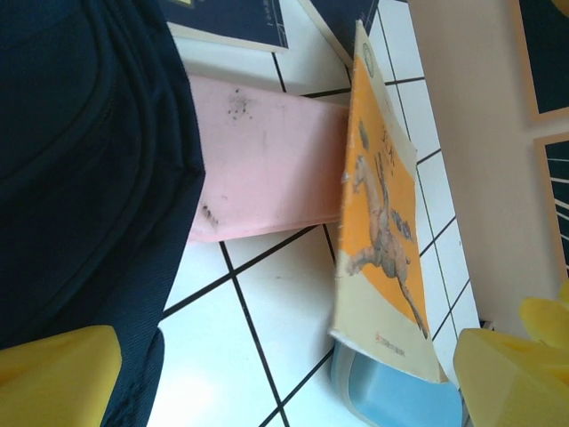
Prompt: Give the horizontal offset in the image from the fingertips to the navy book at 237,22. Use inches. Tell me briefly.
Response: Just about 1.3 in left.

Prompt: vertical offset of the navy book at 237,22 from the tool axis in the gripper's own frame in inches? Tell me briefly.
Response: About 3.3 in up.

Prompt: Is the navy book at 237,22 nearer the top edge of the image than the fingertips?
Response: Yes.

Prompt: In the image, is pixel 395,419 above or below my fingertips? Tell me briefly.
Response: In the image, pixel 395,419 is below the fingertips.

